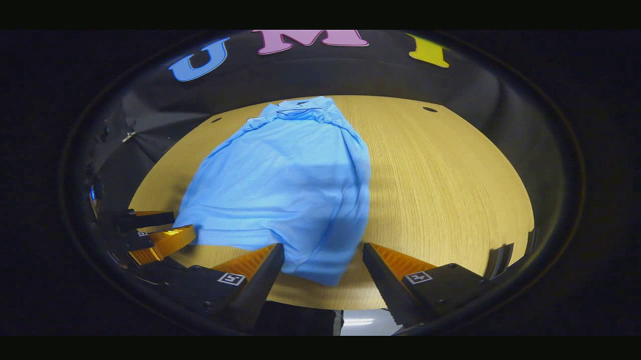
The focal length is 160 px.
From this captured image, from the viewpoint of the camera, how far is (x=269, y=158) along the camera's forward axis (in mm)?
279

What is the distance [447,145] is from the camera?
26.2cm

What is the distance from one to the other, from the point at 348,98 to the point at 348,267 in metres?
0.600

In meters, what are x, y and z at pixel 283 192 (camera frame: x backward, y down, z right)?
(-0.213, 0.014, -0.052)

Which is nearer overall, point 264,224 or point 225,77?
point 264,224

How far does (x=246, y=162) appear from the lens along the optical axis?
278 mm

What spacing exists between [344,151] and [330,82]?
0.487m

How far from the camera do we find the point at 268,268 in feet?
0.319

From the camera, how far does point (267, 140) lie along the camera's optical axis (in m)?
0.334

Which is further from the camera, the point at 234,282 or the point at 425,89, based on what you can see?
the point at 425,89

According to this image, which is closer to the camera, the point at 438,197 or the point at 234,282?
the point at 234,282

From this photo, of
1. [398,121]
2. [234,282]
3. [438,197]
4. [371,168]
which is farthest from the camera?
[398,121]

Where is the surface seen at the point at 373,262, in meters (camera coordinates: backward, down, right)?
(-0.108, 0.071, 0.042)

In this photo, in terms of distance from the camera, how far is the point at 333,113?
39.6 cm

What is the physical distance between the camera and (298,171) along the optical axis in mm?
242

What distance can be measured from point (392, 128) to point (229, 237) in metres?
0.388

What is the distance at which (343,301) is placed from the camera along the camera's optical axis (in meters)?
0.110

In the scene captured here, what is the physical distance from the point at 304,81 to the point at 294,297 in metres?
0.735

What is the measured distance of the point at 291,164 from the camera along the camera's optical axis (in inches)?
10.18

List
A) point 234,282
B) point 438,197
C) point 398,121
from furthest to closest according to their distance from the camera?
point 398,121, point 438,197, point 234,282

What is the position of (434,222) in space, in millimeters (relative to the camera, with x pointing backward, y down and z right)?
(-151, 52, 134)

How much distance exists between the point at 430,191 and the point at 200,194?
37.0 centimetres

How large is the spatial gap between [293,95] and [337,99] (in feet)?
0.763
